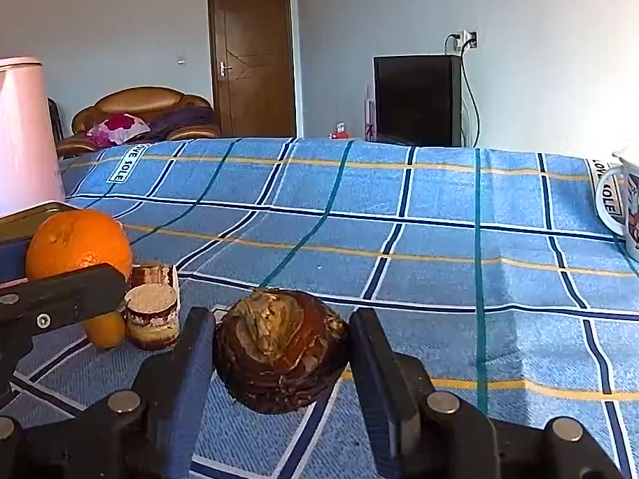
Is the wrinkled dark brown fruit at (279, 343) narrow enough to grasp if the fingers open to 14 millimeters? Answer: no
How do I get the wrinkled dark brown fruit at (279, 343) to the location of the tall pink kettle at (15, 170)? Answer in camera directions: left/right, up/down, forward/back. [millimeters] Answer: left by 344 millimeters, up by 84 millimeters, forward by 379 millimeters
With the dark television as the fixed target, is the wrinkled dark brown fruit at (279, 343) moved down or up in the image? Answer: up
With the dark television as the goal, is the required motion of the tall pink kettle to the left or to the right in the image? Answer: right
Destination is the dark television. Moving the wrinkled dark brown fruit at (279, 343) there: closer to the camera or farther from the camera? Answer: farther
